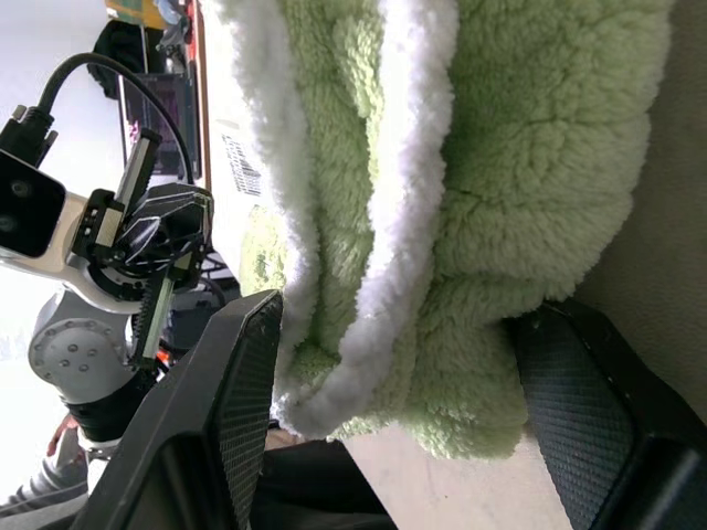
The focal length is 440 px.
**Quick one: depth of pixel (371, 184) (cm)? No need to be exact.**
approx. 8 cm

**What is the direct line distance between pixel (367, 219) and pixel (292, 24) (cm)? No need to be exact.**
approx. 3 cm

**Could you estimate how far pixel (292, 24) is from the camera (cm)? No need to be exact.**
approx. 7 cm

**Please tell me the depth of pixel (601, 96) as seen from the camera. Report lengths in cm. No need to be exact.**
approx. 6 cm

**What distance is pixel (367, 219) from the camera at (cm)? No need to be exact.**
approx. 8 cm

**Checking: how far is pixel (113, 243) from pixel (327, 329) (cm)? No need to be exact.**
approx. 15 cm

